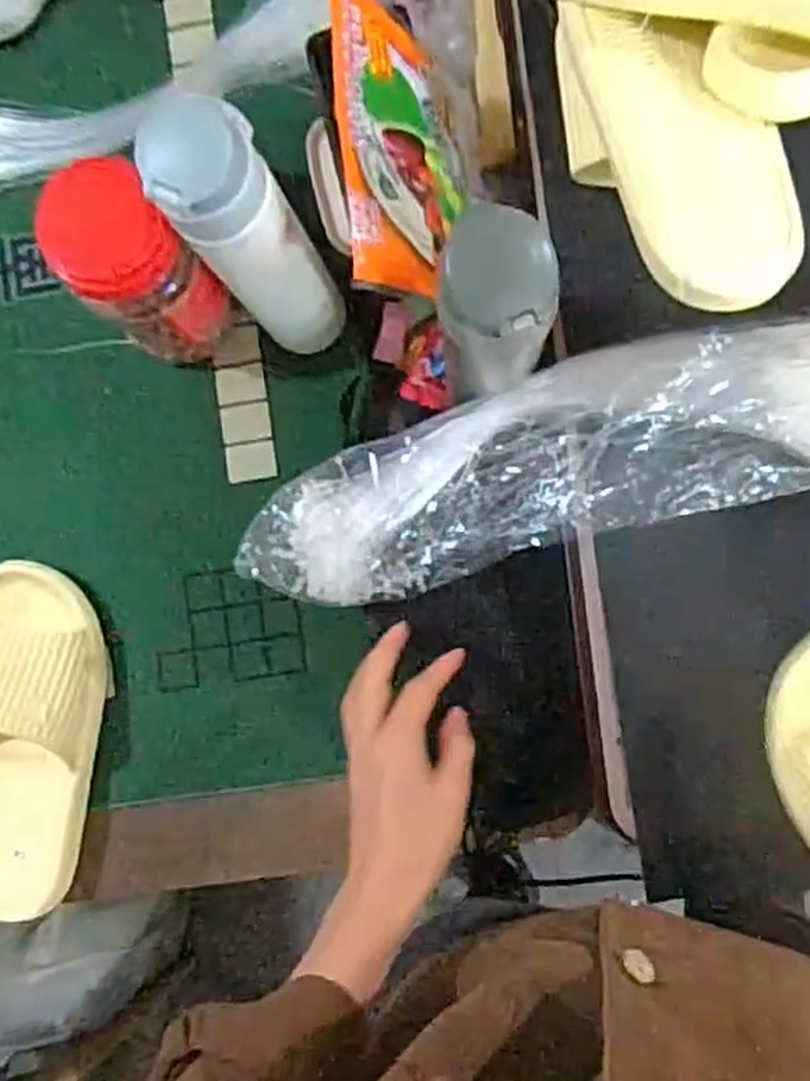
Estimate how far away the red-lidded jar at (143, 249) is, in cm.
61.0
